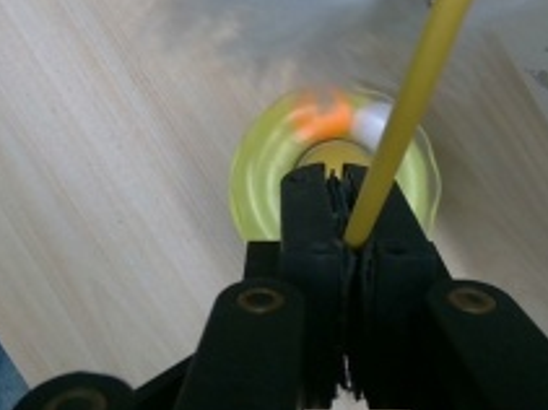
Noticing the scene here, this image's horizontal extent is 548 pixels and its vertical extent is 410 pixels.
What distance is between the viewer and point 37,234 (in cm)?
31.3

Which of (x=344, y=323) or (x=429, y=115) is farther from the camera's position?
(x=429, y=115)

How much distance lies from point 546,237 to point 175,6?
232mm

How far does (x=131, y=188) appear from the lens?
307 millimetres

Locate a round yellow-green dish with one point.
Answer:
(261, 188)

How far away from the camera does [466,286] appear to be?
0.252 ft

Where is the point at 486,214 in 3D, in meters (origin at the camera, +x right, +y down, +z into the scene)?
(0.113, 0.005, 0.297)

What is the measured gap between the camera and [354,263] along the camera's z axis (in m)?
0.089

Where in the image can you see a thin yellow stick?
[437,32]

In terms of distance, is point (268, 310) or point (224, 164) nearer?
point (268, 310)

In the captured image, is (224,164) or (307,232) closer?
(307,232)

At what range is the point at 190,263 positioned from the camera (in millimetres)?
309

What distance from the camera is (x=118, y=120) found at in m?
0.304

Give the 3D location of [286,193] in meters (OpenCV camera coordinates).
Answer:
(0.003, -0.002, 0.116)

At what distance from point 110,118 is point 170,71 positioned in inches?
1.62

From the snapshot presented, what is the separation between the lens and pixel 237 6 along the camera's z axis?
0.293 m

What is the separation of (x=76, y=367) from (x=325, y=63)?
8.47 inches

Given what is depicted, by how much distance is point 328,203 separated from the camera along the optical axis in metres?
0.105
